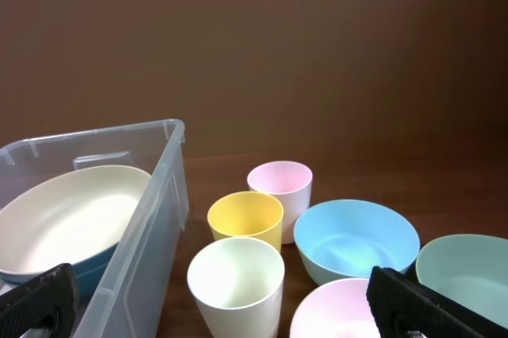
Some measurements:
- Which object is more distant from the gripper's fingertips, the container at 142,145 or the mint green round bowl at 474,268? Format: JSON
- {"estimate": "container"}
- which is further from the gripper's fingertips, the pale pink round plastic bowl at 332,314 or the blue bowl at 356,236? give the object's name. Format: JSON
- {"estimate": "blue bowl"}
